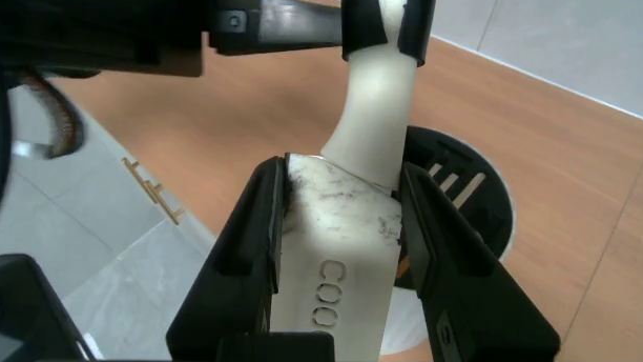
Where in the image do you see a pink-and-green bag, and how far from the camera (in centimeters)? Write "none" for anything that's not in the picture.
none
Now find how far the point at 380,29 is from the spatula @ 349,213. Report lengths in centimeters. Write "none" for anything that's not in the picture.
6.5 centimetres
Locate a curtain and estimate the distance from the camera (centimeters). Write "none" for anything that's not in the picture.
none
What is the depth value of the point at 550,85 (centimeters)?
62.2 centimetres
What's the straight distance from the point at 201,85 over to the point at 237,300 (centimeters)?
66.3 centimetres
